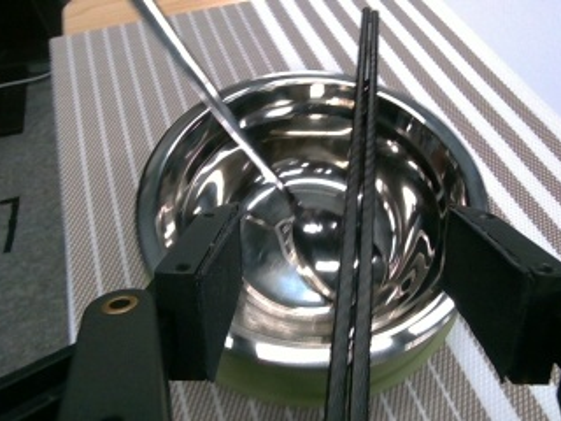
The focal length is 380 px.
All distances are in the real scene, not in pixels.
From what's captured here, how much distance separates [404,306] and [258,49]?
0.704 feet

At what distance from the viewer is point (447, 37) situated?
0.918 ft

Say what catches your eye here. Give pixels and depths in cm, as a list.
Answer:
- thin metal rod [209,95]: 17.1 cm
- steel bowl [307,211]: 18.7 cm

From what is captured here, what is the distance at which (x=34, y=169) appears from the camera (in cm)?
107.7

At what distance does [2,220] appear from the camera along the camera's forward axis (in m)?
0.997

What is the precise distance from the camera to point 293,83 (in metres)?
0.182

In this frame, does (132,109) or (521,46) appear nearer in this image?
(132,109)

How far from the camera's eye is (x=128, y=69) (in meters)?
0.267

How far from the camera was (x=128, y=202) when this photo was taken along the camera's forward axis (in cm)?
20.9

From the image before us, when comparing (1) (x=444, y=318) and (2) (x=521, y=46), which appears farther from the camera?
(2) (x=521, y=46)

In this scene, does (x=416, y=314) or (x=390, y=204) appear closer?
(x=416, y=314)

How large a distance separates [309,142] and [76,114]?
0.152 m

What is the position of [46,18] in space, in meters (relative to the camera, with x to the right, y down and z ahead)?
(-0.731, -0.603, 1.238)

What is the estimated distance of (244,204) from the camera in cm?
19.2

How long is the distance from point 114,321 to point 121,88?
230 millimetres

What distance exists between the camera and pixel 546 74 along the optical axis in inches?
10.07

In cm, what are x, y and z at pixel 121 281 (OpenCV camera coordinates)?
(-7.5, 3.4, 18.5)

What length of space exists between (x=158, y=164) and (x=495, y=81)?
232 millimetres
